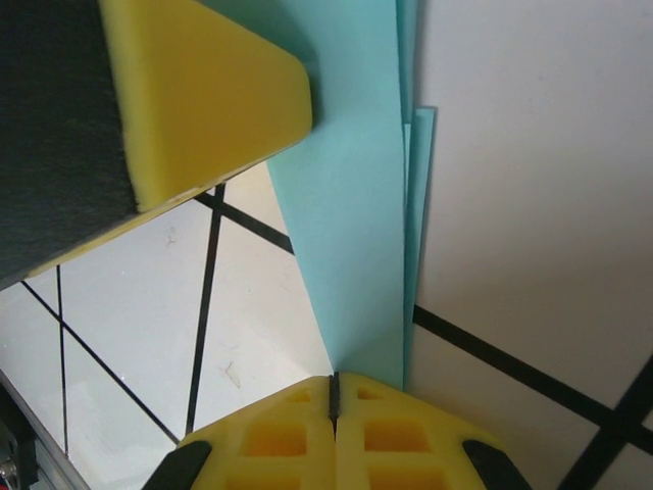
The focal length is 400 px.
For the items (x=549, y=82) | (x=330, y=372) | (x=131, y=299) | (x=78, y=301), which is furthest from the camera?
(x=78, y=301)

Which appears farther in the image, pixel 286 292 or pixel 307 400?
pixel 286 292

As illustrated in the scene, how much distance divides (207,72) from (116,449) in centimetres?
19.7

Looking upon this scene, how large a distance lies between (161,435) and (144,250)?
7.8cm

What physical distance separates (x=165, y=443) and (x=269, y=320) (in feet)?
0.30

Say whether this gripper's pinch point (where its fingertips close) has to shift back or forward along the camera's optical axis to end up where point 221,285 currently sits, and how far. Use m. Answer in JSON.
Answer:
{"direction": "forward", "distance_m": 0.026}

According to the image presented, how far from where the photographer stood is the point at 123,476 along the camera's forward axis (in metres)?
0.19

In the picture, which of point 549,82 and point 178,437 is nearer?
point 549,82

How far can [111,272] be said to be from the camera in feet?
0.52

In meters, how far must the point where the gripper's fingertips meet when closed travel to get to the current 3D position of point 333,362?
0.009

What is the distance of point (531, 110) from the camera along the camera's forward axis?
0.06m

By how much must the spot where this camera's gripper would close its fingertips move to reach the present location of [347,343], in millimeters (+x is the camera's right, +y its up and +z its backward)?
(3, 12, -2)

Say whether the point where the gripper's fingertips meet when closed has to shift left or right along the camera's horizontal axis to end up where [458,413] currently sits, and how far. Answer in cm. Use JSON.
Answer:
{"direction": "right", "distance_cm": 2.5}

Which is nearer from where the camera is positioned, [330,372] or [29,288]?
[330,372]

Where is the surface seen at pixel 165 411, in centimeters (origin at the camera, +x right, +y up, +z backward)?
(-6.2, -6.3, -15.6)

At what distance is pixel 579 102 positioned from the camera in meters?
0.06

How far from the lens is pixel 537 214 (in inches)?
2.63

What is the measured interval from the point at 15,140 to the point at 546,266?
8.3 centimetres

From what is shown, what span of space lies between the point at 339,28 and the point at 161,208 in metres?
0.05

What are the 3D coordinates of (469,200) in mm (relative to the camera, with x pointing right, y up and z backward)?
(26, 9, -73)

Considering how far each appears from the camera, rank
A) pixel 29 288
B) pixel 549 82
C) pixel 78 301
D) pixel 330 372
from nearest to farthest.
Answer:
1. pixel 549 82
2. pixel 330 372
3. pixel 78 301
4. pixel 29 288

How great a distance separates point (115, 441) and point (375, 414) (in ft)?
0.57

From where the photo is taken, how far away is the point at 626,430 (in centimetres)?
6.6

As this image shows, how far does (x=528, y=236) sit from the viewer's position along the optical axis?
68 millimetres

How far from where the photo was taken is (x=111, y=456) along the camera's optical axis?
7.77 inches

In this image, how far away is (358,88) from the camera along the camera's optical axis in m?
0.08

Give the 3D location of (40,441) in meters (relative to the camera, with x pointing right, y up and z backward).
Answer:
(-0.190, -0.128, -0.266)
